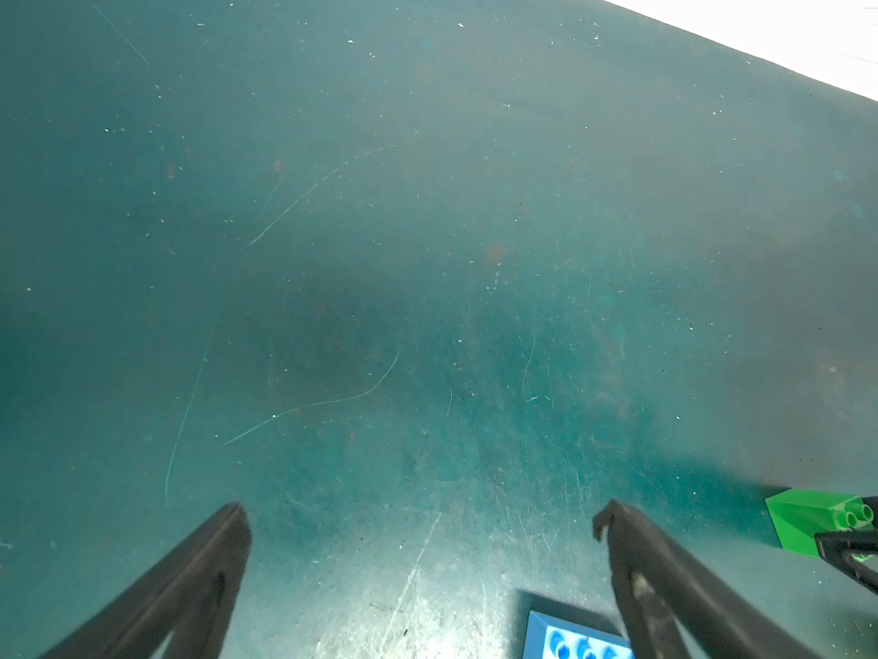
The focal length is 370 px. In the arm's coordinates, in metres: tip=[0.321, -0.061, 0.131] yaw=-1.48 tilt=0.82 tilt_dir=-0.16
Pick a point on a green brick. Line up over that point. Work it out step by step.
Green brick: pixel (811, 518)
Spot straight below the gripper: (374, 488)
Error right in the image ≈ 0.280 m
Error up in the image ≈ -0.022 m
Image right, in the arm's axes = (cos(yaw), sin(yaw)) = (cos(-1.48), sin(-1.48)) = (0.091, -0.996)
Image up, in the arm's axes = (-sin(yaw), cos(yaw)) = (0.996, 0.091)
Move = error right × image right + error up × image up = 0.280 × (0.091, -0.996) + (-0.022) × (0.996, 0.091) = (0.004, -0.281) m
Goal = tip + move = (0.321, -0.061) + (0.004, -0.281) = (0.325, -0.342) m
Length of the move = √(0.004² + (-0.281)²) = 0.281 m
Lined up to begin with (within 0.02 m)? 0.281 ≥ 0.02, so no
